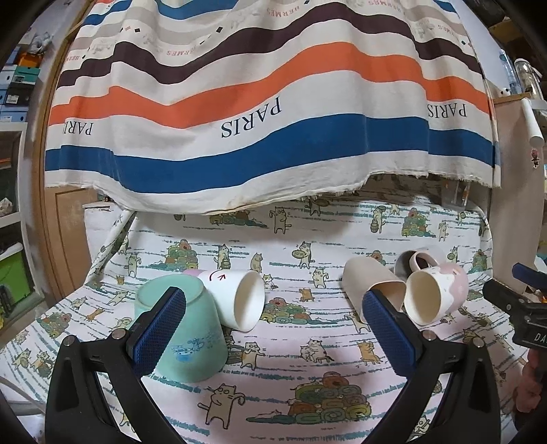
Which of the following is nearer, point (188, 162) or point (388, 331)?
point (388, 331)

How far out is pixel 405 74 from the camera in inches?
10.25

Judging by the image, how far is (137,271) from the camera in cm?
38.3

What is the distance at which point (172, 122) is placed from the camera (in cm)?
33.8

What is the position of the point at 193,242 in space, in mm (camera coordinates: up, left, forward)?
(-29, 157, 398)

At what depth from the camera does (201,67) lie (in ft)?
1.02

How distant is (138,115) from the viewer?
0.29 metres

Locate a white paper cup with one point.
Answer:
(236,297)

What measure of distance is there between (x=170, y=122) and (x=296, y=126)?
0.25m

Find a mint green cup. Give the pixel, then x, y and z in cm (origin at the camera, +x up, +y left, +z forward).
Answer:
(185,328), at (-8.4, 7.3, 15.1)

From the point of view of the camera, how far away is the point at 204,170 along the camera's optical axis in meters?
0.33

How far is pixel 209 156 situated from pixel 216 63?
0.19 meters

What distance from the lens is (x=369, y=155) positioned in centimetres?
33.5

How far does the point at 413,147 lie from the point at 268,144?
0.26m

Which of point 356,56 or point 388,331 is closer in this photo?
point 388,331

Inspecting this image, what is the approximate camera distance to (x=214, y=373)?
0.17 meters

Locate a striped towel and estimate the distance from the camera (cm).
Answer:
(267,113), 30.4 cm

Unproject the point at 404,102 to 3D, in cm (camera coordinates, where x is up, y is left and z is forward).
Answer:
(23.3, -24.5, 28.0)

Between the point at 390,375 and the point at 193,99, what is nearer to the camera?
the point at 390,375

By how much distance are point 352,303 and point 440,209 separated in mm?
330
